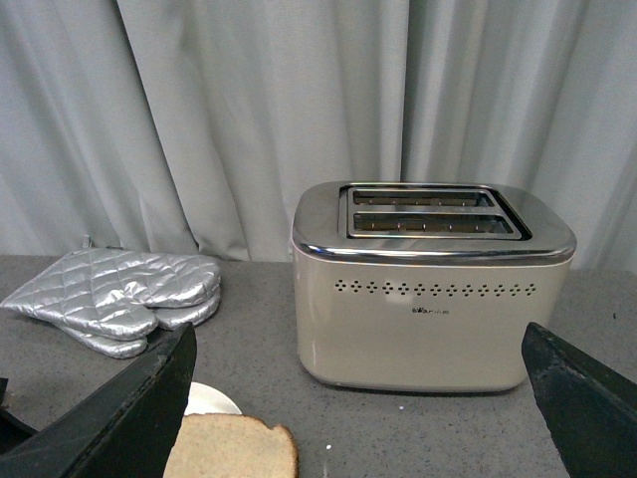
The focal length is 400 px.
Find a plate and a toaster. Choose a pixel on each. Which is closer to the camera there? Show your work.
Plate: at (206, 398), depth ≈ 40.2 cm
Toaster: at (423, 281), depth ≈ 33.1 cm
Depths: 33.1 < 40.2
Answer: toaster
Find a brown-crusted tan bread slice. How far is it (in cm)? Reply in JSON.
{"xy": [220, 445], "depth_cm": 35.0}
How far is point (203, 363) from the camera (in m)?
0.462
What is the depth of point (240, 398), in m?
0.421
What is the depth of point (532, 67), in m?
0.473
